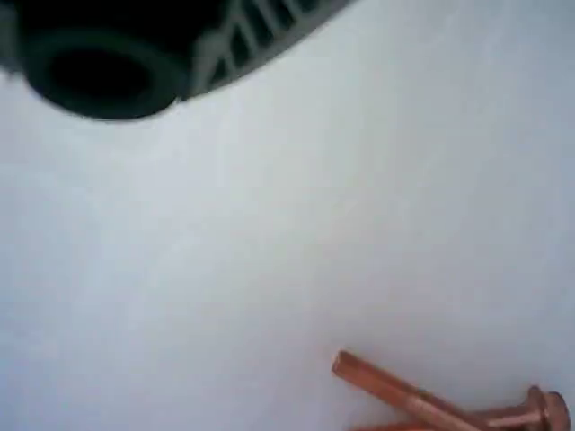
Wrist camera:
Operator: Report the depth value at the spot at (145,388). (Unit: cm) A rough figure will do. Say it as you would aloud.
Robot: twenty-eight centimetres
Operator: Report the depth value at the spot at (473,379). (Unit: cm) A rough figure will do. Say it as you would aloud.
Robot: thirty centimetres
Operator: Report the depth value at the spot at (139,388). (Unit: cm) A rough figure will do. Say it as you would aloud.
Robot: twenty-eight centimetres
